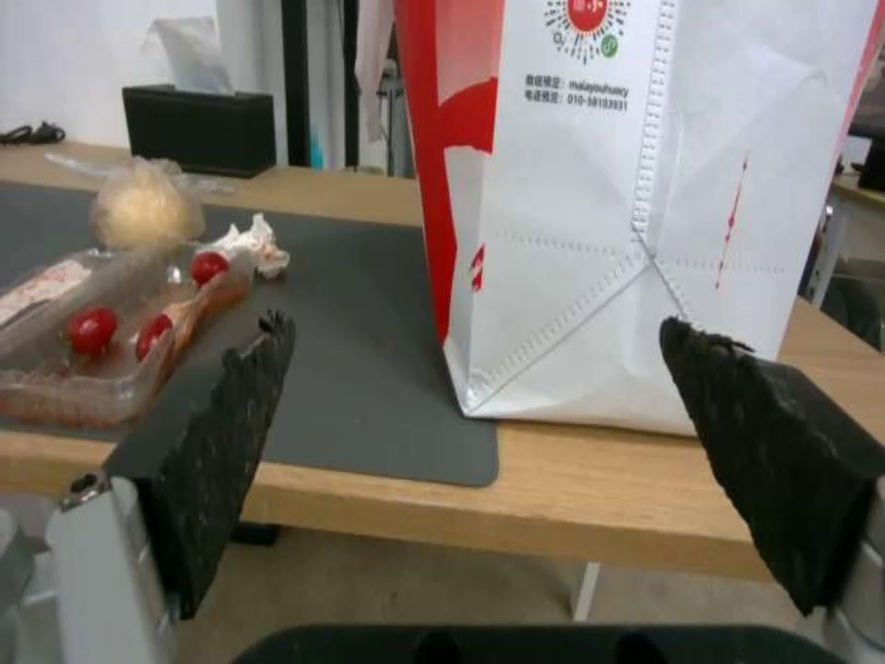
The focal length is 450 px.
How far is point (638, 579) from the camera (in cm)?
121.5
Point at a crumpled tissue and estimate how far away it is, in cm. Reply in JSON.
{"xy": [248, 243], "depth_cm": 43.5}
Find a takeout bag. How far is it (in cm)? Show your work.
Pixel: (636, 203)
Endpoints: (423, 217), (819, 217)
Size in pixels = 819 - 423 = 396 px
Real size ≈ 24.3 cm
Distance from the camera = focal length · real size / size in pixels = 450 · 24.3 / 396 = 27.6 cm
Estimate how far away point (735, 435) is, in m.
0.099
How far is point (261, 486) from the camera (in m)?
0.256
